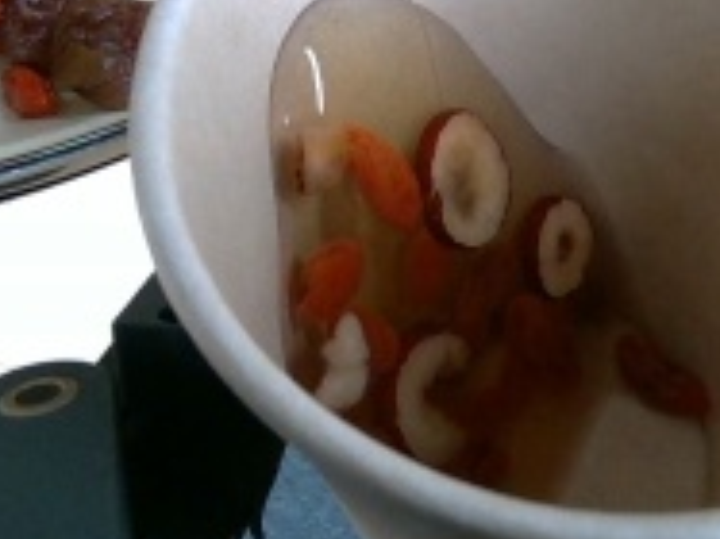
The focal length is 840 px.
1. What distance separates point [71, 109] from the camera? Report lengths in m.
0.124 meters
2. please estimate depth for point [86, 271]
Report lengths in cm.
25.3 centimeters
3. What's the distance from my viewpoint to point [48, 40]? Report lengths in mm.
125 millimeters
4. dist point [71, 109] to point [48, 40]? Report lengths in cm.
1.1 centimeters
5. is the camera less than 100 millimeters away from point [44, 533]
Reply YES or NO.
YES
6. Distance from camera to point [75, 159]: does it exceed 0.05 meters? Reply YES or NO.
YES
